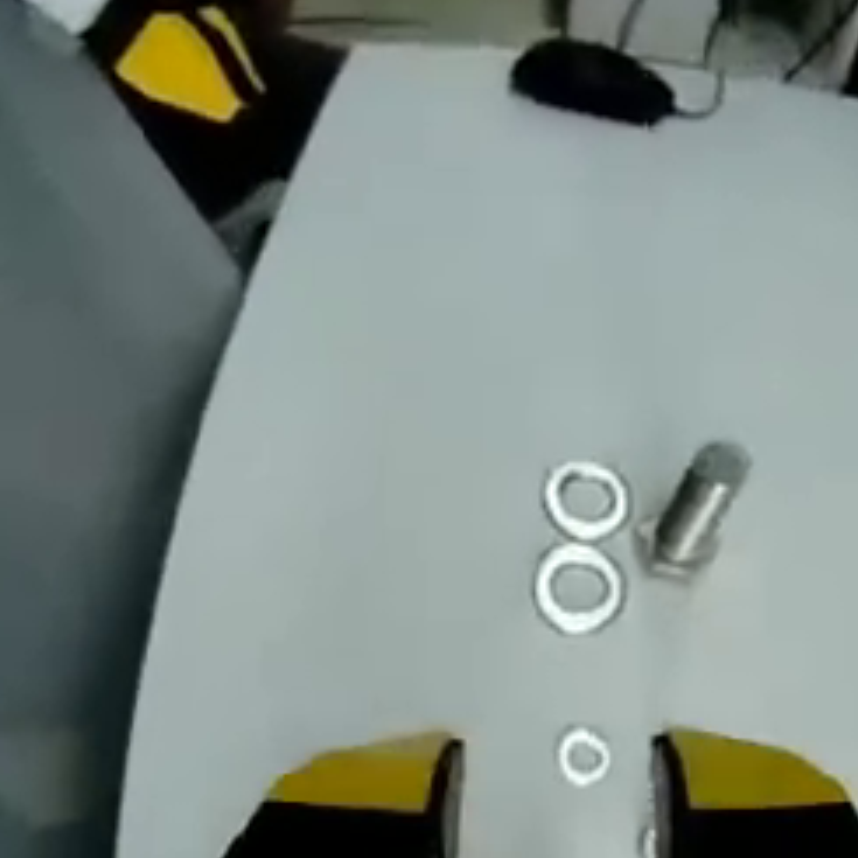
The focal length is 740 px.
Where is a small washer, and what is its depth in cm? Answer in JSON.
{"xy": [576, 621], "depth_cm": 26.8}
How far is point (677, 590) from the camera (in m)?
0.279
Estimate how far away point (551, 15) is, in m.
2.309
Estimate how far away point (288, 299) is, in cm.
35.2
